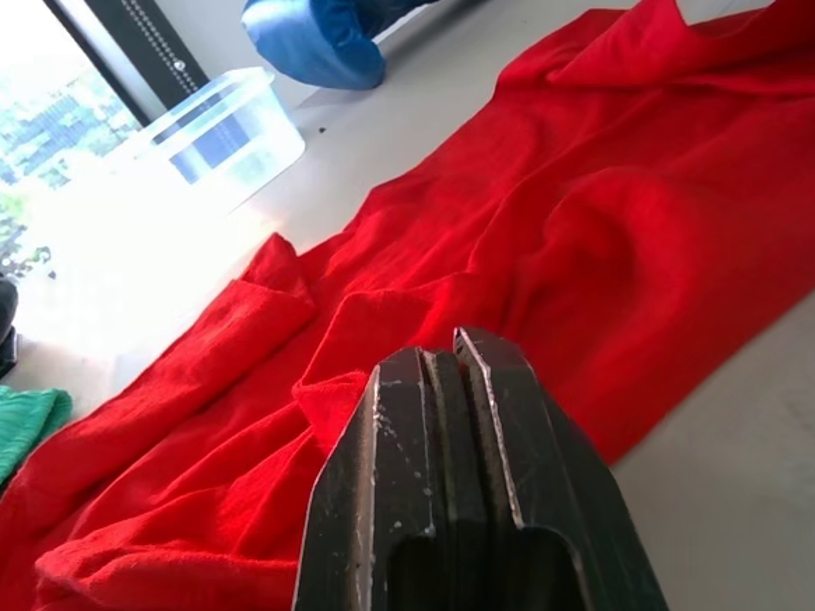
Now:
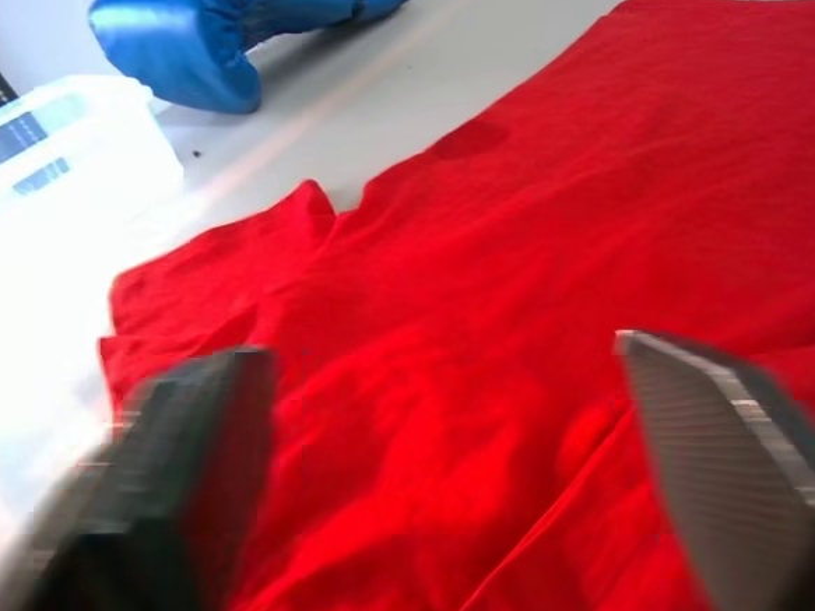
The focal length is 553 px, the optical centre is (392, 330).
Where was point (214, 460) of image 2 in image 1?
on the gripper
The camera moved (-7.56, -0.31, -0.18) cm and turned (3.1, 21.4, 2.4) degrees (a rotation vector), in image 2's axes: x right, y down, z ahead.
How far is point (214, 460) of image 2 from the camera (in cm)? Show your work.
Match in image 1: it moves with the camera, so can't triangulate
Depth ≈ 6.5 cm
